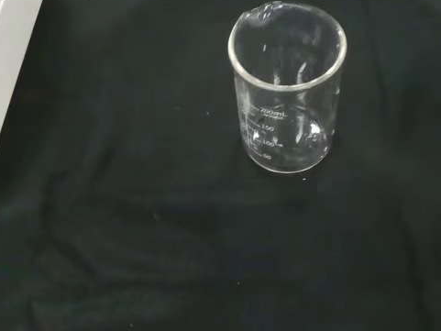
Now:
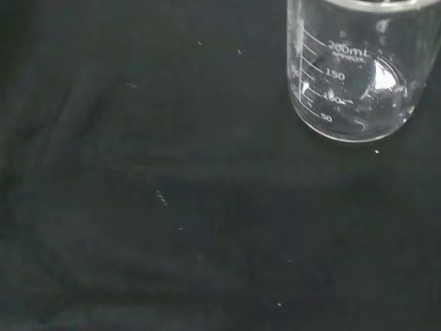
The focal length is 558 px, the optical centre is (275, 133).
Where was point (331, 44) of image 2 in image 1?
[262, 109]
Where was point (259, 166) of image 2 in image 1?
[222, 192]
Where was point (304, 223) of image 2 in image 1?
[254, 229]
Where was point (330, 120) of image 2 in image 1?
[269, 158]
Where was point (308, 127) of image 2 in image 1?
[256, 164]
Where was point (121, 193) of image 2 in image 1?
[127, 214]
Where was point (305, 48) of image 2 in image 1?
[248, 111]
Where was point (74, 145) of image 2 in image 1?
[93, 183]
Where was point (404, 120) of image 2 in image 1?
[322, 156]
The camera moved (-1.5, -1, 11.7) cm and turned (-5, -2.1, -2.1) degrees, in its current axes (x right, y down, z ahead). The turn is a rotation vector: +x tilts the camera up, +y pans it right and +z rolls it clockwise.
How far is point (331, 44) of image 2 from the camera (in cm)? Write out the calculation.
Same point in image 1: (262, 109)
Lens distortion: small
Without the rotation = (262, 109) rotated by (5, 2.1, 2.1) degrees = (284, 60)
Shift in x = 284 - 331 = -47 px
Pixels from centre = 284 - 275 = 9 px
Depth = (focal length × move right - pixels from centre × move ahead) / shift = (558 × (-1.5) - 9 × 11.7) / (-47) = (-837 - 105.3) / (-47) = -942.3 / (-47) = 20.0 cm
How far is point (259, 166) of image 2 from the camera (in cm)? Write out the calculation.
Same point in image 1: (222, 192)
Lens distortion: small
Without the rotation = (222, 192) rotated by (5, 2.1, 2.1) degrees = (242, 141)
Shift in y = 141 - 166 = -25 px
Pixels from centre = 141 - 133 = 8 px
Depth = (focal length × move down - pixels from centre × move ahead) / shift = (558 × (-1) - 8 × 11.7) / (-25) = (-558 - 93.6) / (-25) = -651.6 / (-25) = 26.1 cm
